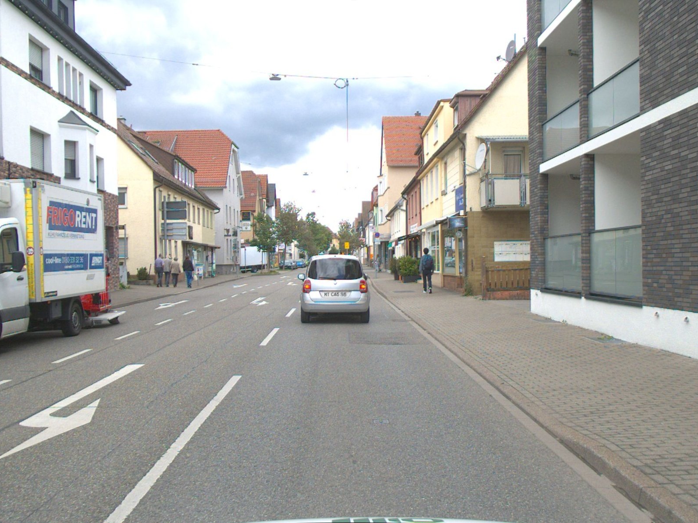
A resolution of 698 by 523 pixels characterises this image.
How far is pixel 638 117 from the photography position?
1158 centimetres

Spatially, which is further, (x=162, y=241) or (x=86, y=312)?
(x=162, y=241)

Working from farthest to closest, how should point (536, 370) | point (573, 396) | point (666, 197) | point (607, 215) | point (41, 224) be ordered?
point (607, 215)
point (41, 224)
point (666, 197)
point (536, 370)
point (573, 396)

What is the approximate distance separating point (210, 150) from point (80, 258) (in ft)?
188

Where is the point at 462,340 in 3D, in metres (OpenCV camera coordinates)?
(2.14, 1.42, 13.30)

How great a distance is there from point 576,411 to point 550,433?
766mm

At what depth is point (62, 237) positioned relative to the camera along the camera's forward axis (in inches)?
541

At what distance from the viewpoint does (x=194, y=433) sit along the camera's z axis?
21.2 feet

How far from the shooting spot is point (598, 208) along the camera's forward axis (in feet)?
45.4

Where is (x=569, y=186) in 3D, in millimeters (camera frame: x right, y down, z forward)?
(5546, -1795, 17641)

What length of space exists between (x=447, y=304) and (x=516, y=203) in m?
4.87

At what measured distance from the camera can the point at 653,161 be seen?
10916 millimetres

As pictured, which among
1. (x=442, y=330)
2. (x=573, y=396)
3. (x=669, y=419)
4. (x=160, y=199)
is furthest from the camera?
(x=160, y=199)

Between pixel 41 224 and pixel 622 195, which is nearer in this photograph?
pixel 41 224

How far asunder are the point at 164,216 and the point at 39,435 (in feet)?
119

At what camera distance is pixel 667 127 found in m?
10.4

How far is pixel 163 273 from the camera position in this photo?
38.1 m

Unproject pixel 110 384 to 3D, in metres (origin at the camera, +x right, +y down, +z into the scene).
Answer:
(-3.05, 1.50, 9.04)

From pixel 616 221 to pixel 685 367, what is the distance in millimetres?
5370

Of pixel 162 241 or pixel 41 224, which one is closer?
pixel 41 224

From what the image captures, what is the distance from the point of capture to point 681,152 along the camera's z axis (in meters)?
10.0

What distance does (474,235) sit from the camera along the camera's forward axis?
25936 mm

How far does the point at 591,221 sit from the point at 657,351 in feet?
12.9
